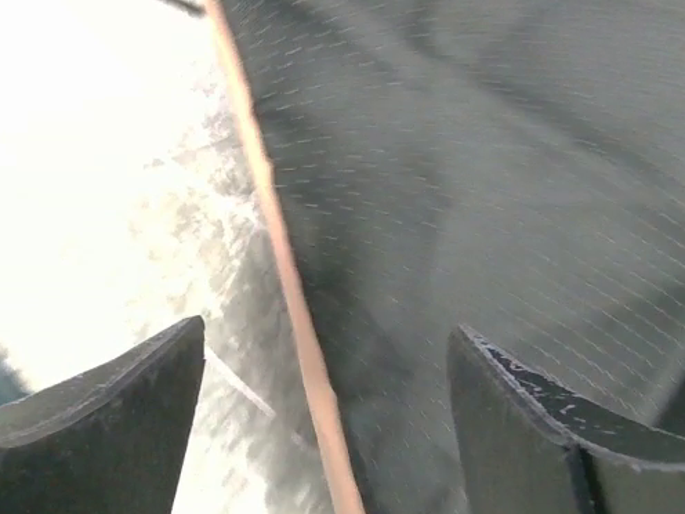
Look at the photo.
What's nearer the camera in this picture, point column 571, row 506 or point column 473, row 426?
point column 571, row 506
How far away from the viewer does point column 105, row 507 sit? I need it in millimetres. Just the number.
88
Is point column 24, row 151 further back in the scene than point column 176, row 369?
yep
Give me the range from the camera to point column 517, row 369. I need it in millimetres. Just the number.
107
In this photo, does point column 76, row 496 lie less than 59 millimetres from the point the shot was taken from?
nope
